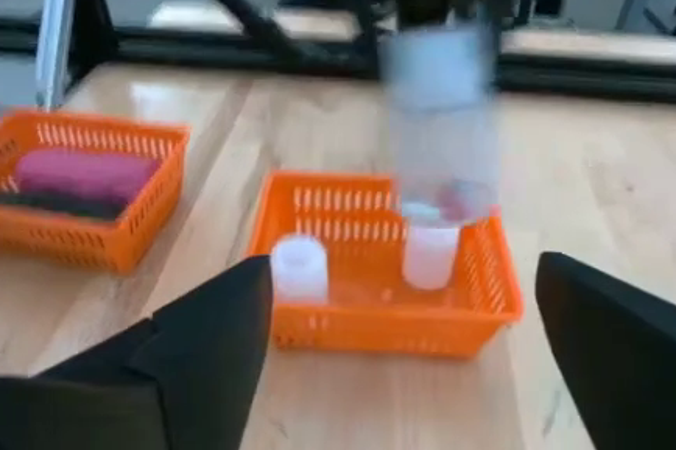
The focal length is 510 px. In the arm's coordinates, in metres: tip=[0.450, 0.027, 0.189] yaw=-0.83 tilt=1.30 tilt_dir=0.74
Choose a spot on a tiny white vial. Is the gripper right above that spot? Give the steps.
Tiny white vial: at (433, 242)
Where the gripper would land: below the picture
Error right in the picture ≈ 0.039 m
Error up in the picture ≈ 0.153 m
Picture right, in the arm's axes = (cos(yaw), sin(yaw)) = (cos(-0.83), sin(-0.83)) = (0.675, -0.738)
Picture up, in the arm's axes = (-sin(yaw), cos(yaw)) = (0.738, 0.675)
Move = error right · picture right + error up · picture up = 0.039 · (0.675, -0.738) + 0.153 · (0.738, 0.675) = (0.139, 0.074) m
Target = tip + move = (0.450, 0.027) + (0.139, 0.074) = (0.589, 0.101) m
Length of the move = √(0.139² + 0.074²) = 0.157 m
Lined up (within 0.02 m)? 0.157 ≥ 0.02, so no
